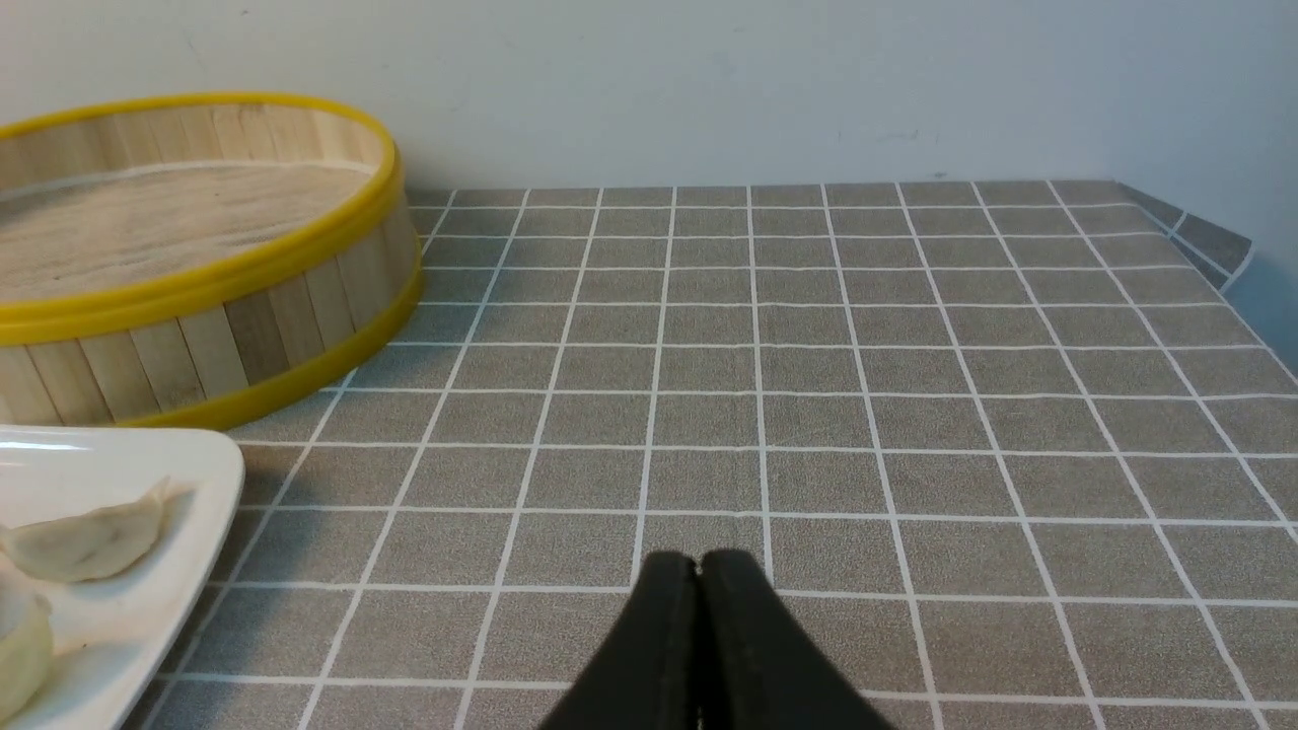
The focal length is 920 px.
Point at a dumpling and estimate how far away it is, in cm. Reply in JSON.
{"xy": [87, 543], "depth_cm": 30.2}
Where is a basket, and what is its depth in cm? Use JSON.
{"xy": [203, 315], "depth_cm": 35.0}
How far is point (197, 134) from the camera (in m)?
0.515
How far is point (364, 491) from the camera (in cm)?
35.7
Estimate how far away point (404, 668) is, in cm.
29.0
